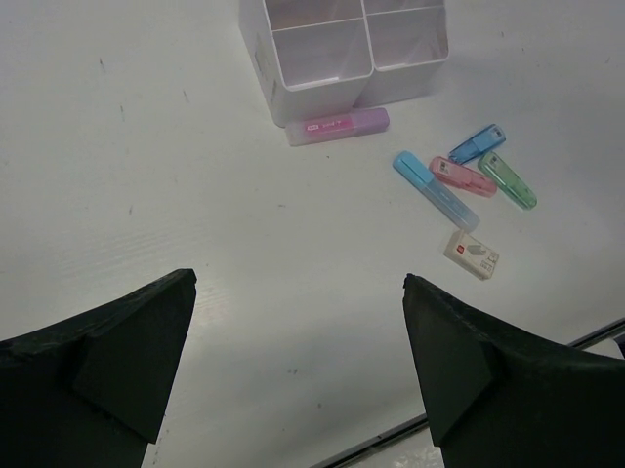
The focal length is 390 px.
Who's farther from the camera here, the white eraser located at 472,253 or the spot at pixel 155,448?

white eraser located at 472,253

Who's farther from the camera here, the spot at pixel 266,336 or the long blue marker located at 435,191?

long blue marker located at 435,191

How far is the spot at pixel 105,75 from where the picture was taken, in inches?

15.0

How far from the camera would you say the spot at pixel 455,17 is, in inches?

20.1

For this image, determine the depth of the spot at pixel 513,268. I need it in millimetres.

435

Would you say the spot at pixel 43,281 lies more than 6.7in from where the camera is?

yes

